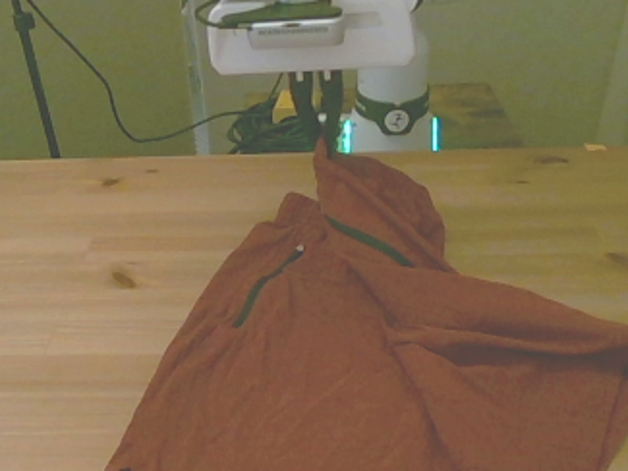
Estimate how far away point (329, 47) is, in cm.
70.6
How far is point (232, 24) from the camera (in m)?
0.717
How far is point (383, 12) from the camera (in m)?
0.677
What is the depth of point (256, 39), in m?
0.717
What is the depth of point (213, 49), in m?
0.729
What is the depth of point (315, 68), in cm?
72.8
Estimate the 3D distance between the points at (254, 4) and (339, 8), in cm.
7.8
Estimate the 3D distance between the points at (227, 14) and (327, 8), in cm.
9.6
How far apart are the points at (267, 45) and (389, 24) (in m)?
0.118
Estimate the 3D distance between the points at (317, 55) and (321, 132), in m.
0.085
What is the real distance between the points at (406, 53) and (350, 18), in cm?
6.1
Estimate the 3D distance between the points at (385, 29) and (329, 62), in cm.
6.2
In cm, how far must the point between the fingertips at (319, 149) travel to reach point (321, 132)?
2.8
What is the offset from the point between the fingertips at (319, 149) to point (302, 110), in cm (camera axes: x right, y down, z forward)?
-1.9, -3.6, -3.2
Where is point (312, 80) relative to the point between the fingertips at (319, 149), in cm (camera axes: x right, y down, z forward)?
-1.0, -6.4, -5.2
